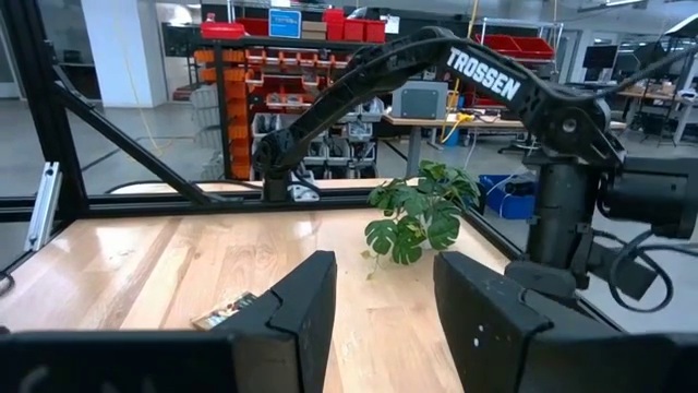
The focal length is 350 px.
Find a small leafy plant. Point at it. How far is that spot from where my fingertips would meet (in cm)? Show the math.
Where the fingertips would meet: pixel (385, 257), depth: about 10.9 cm
Small leafy plant: pixel (422, 207), depth: about 51.7 cm
Ahead = object depth - fingertip depth = 51.7 - 10.9 = 40.8 cm
Right of the fingertips: about 9.4 cm
Down from the fingertips: about -0.3 cm
Total distance = sqrt(ahead^2 + right^2 + down^2) = sqrt(40.8^2 + 9.4^2 + (-0.3)^2) = 41.9 cm
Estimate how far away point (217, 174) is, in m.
2.751
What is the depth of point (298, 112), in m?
2.330
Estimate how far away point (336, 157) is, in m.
2.342
